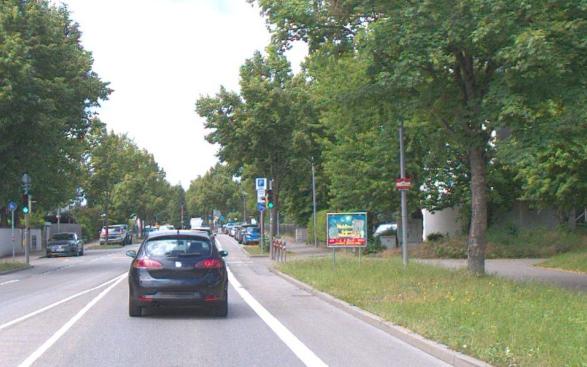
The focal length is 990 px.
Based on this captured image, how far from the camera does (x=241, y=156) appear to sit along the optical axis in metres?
54.9

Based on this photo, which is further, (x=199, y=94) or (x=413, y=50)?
(x=199, y=94)

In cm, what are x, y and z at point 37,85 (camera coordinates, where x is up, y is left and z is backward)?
(371, 1012, -3853)

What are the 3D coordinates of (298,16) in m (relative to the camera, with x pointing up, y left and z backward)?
(3.78, -0.11, -23.91)

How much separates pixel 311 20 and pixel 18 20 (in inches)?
641

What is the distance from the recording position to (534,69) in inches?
927

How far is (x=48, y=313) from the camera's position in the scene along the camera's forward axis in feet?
55.4

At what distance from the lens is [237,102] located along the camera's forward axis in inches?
2149

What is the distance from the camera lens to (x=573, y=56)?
21.9 m

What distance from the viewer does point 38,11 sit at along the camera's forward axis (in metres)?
37.3

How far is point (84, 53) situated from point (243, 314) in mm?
26898

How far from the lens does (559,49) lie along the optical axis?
2190 cm

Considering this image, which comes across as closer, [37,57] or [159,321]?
[159,321]

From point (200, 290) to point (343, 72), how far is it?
3065cm

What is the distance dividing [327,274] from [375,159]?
19.2 m

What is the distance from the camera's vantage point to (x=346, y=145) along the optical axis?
1751 inches

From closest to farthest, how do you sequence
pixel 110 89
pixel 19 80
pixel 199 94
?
pixel 19 80 → pixel 110 89 → pixel 199 94

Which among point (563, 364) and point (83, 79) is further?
point (83, 79)

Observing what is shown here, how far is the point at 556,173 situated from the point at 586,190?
132 cm

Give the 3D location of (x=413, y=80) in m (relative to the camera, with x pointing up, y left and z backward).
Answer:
(2.07, -2.51, -21.41)

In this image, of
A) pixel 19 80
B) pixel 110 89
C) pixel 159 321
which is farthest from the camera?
pixel 110 89

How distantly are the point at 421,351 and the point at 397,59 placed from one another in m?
12.2

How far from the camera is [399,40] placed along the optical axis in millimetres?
22511
